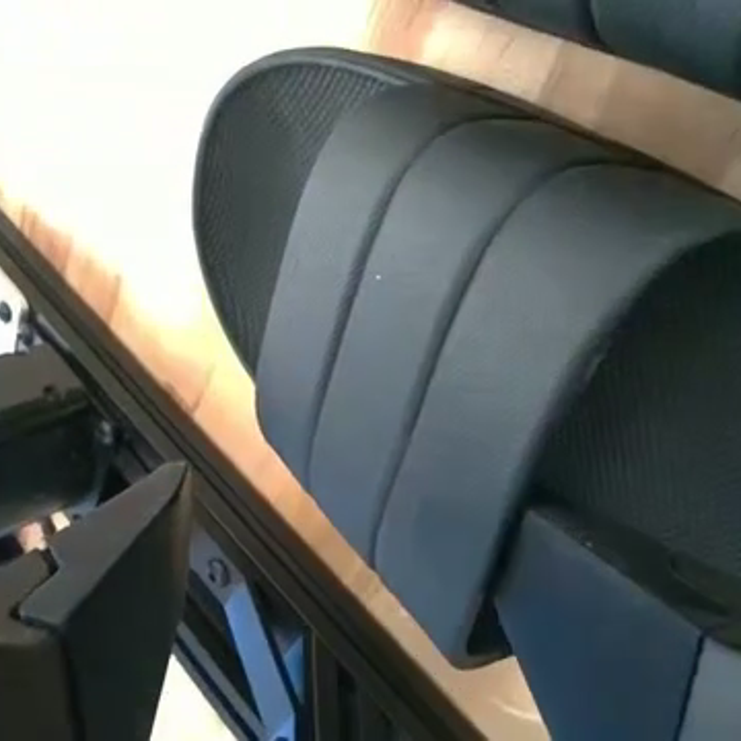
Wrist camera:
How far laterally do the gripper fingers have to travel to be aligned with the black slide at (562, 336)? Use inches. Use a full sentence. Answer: To be in line with the black slide at (562, 336), the fingertips should slide 1.0 in right.
